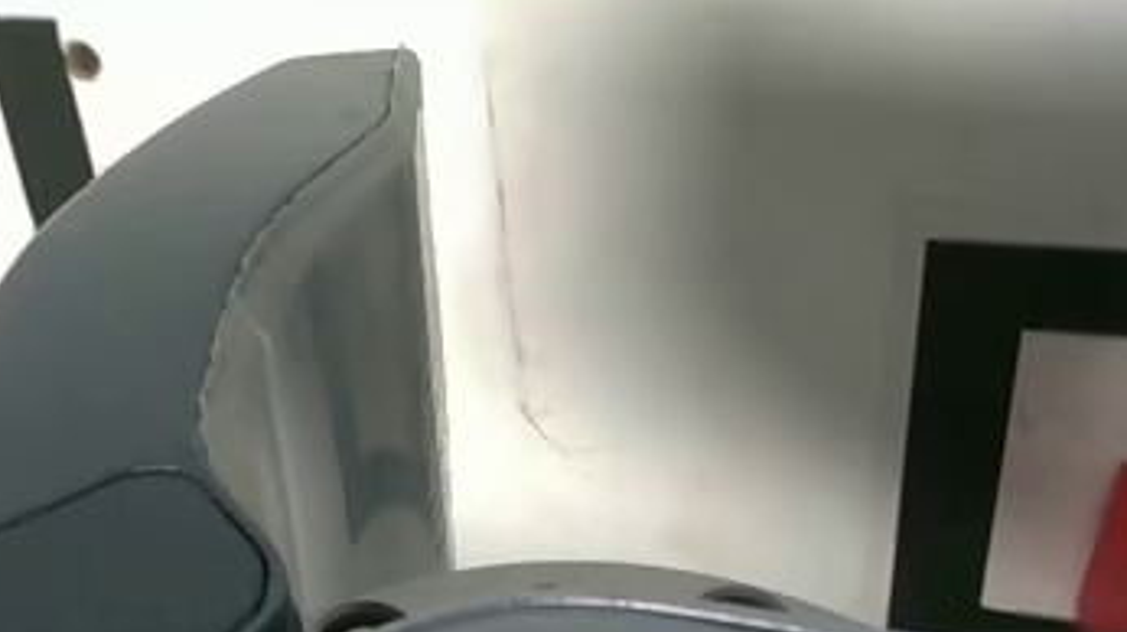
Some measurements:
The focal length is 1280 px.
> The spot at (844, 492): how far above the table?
~0.0in
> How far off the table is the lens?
~8.5in
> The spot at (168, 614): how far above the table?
~6.8in
